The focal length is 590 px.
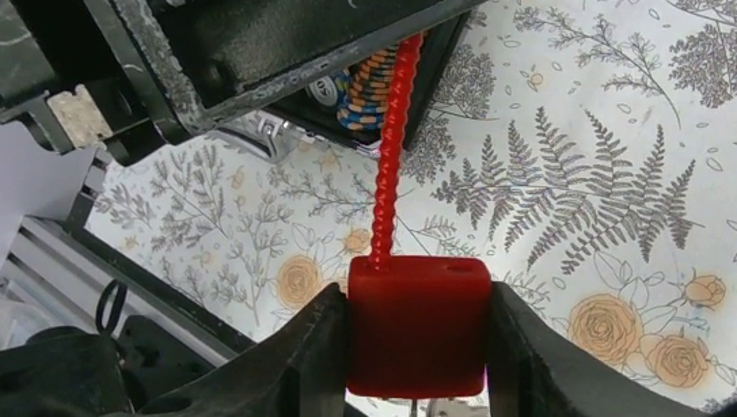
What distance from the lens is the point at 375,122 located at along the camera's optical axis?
381 mm

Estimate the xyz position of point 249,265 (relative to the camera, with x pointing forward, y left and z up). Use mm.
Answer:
(459, 91, -44)

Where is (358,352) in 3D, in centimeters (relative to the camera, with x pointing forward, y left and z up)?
(13.5, 0.2, -3.3)

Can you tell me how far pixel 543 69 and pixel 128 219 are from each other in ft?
1.261

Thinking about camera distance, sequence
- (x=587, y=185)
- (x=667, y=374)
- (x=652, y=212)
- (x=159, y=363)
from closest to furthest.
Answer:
(x=667, y=374), (x=652, y=212), (x=587, y=185), (x=159, y=363)

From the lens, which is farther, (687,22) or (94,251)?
(94,251)

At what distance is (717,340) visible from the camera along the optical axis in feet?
0.930

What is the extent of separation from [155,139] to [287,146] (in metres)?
0.334

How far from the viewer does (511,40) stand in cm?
38.1

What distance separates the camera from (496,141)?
37.2 cm

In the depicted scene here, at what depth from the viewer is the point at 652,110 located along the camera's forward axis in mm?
324

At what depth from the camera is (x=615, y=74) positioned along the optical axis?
0.340 meters

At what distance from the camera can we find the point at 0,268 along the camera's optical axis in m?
0.633

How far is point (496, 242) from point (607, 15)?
15.5cm

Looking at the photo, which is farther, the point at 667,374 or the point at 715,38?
the point at 715,38

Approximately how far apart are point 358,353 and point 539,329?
0.148ft

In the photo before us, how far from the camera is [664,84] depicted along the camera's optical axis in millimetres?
324

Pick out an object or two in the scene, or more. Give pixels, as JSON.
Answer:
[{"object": "ribbed red cable", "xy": [388, 158]}]
